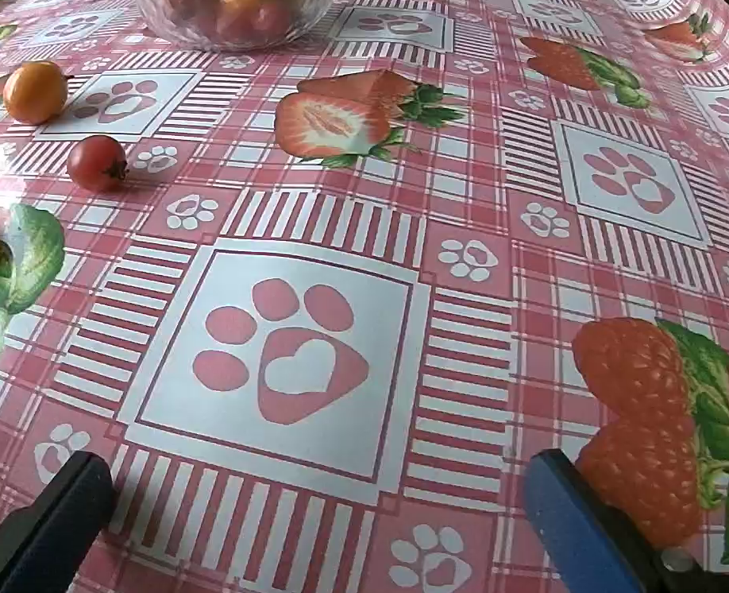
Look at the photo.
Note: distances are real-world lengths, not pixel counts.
- Measure how far the point at (147, 290) and the point at (548, 358) are from each other.
- Close to 0.122 metres.
- Measure how far the point at (677, 421) and the point at (536, 58) are from each other.
- Close to 0.233 metres.
- Measure how far the point at (474, 448) and the point at (109, 367) are from each other.
- Close to 0.101 metres.
- Tell me the distance from the viewpoint to the point at (109, 367).
- Approximately 0.122 metres.
- The point at (677, 421) — depth?
- Looks like 0.124 metres.
- What's the depth of the point at (536, 58) in this frame?
- Estimated at 0.266 metres.
- How much distance separates the camera from the point at (548, 358)?
- I'd say 0.134 metres.
- Seen from the camera, which is farther off, the point at (474, 448) or the point at (147, 290)?
- The point at (147, 290), I'd say.
